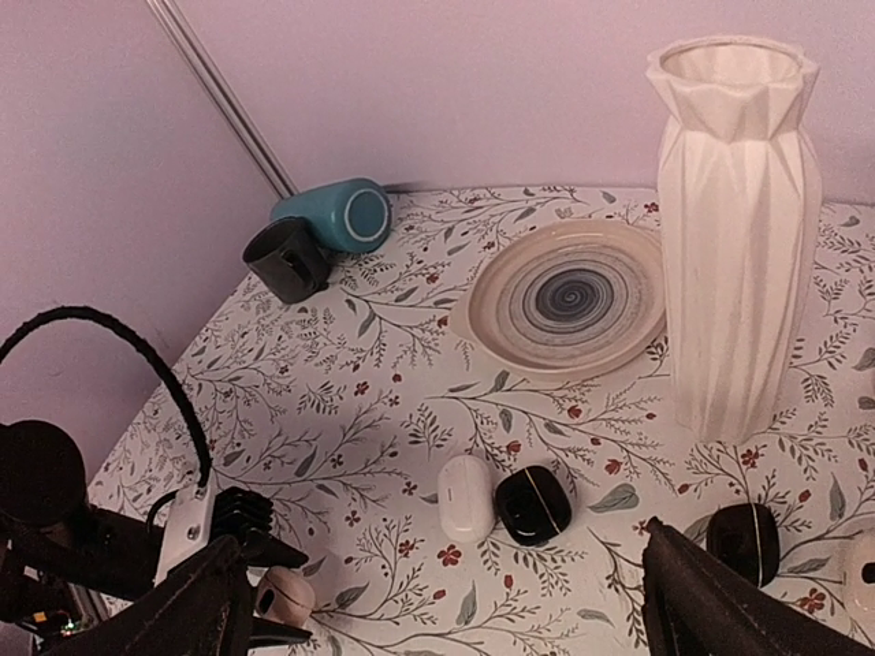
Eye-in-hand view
The dark mug at (283, 256): how wide (m)?
0.085 m.
how far between the dark mug at (283, 256) and the tall white ribbed ceramic vase at (740, 176)
In m, please.
0.504 m.
